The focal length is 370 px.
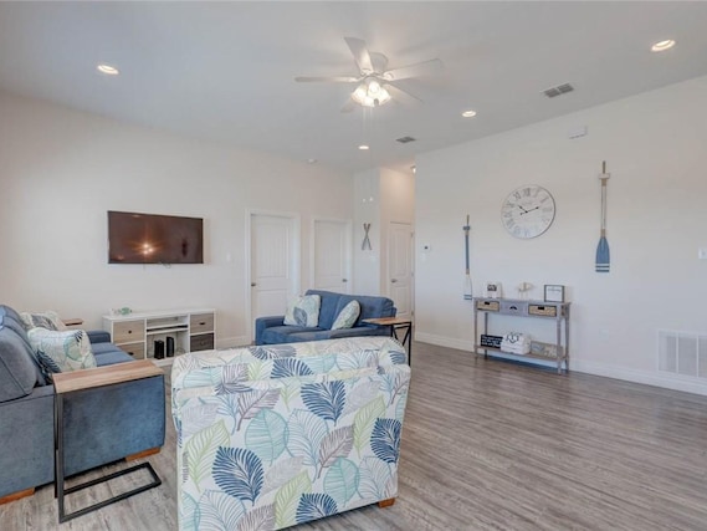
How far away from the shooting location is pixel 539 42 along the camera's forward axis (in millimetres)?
2865

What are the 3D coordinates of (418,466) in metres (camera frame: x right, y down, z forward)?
(0.41, 1.26, 2.31)

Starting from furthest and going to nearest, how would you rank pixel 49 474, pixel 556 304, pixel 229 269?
1. pixel 229 269
2. pixel 556 304
3. pixel 49 474

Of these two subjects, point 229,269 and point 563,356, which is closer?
point 563,356

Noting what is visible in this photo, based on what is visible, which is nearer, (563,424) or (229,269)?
(563,424)

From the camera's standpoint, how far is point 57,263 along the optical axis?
14.2ft

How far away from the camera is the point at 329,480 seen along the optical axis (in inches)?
68.2

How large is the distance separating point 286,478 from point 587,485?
1727mm

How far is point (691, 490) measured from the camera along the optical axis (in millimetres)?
2015

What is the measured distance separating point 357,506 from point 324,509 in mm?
175

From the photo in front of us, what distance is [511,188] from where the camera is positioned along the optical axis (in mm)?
4846

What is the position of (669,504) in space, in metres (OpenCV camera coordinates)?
(1.68, 1.27, 1.91)

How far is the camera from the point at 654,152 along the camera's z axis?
3.69 m

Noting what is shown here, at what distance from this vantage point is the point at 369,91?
317cm

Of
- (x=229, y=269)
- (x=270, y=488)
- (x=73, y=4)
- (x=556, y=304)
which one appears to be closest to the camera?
(x=270, y=488)

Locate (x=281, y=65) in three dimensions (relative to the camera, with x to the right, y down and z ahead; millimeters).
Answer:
(-622, -1740, 3276)

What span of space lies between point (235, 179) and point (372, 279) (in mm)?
2904

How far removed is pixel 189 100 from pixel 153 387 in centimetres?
303

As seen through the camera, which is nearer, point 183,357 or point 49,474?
point 183,357

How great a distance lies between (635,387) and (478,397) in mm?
1684

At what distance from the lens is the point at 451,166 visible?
5.54 metres

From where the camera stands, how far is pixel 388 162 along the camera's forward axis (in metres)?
6.51

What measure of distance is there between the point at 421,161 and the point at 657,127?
307 centimetres
